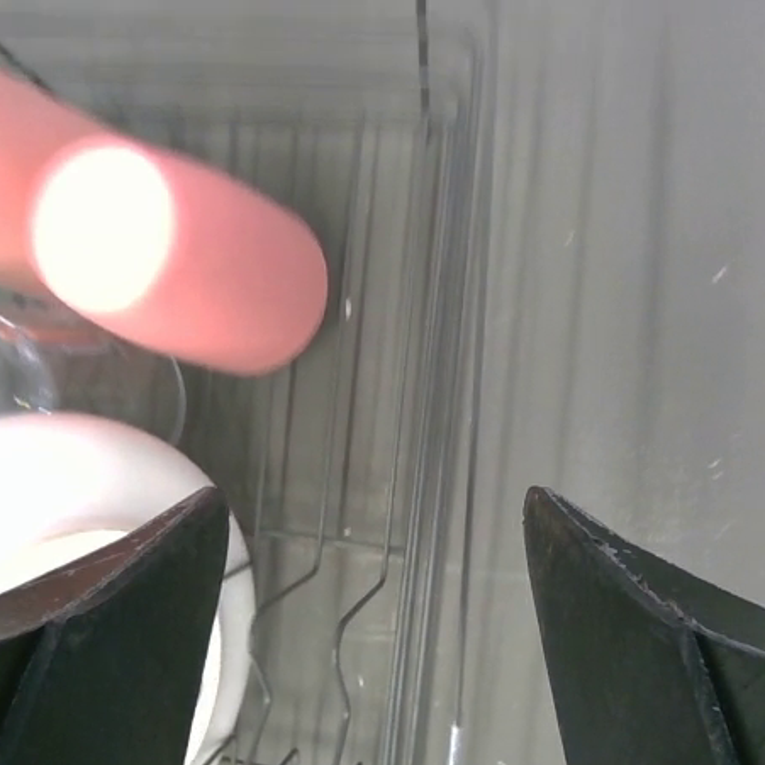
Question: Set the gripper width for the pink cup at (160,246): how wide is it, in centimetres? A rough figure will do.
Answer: 6

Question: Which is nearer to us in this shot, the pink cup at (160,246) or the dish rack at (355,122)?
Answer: pink cup

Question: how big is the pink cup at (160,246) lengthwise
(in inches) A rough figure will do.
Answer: 5

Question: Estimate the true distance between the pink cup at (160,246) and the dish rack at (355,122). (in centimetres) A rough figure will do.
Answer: 16

